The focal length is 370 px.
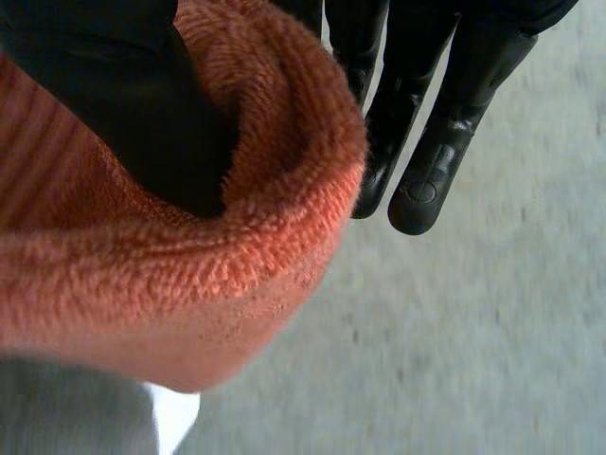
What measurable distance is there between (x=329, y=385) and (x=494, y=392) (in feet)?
0.680

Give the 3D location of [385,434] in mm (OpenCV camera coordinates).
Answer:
(110, 268, 472)

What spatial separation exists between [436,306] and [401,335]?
2.22 inches

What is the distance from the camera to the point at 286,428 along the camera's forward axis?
48.0cm

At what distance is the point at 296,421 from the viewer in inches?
18.88

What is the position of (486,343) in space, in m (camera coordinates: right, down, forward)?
(0.235, 0.150, 0.467)

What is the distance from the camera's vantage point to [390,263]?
477mm

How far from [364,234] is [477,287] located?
0.158m

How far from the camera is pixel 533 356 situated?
18.25 inches

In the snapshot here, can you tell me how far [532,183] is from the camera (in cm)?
46.8

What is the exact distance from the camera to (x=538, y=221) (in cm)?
46.7

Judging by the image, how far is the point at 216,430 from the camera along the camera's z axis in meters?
0.485

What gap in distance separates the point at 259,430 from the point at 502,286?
362 millimetres

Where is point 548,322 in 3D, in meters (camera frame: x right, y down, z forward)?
(0.312, 0.123, 0.463)

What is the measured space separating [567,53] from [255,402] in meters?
0.600

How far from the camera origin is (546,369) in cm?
46.2

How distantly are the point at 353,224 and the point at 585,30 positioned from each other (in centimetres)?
38.1

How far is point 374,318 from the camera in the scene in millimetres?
477
